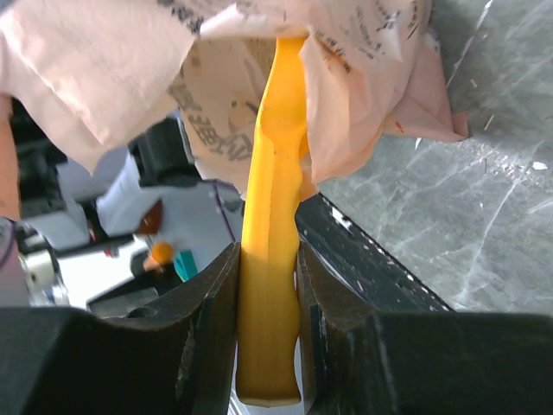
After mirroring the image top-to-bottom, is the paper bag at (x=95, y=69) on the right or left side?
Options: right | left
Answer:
left
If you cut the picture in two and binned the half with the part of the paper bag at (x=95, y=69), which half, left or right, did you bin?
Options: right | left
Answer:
left
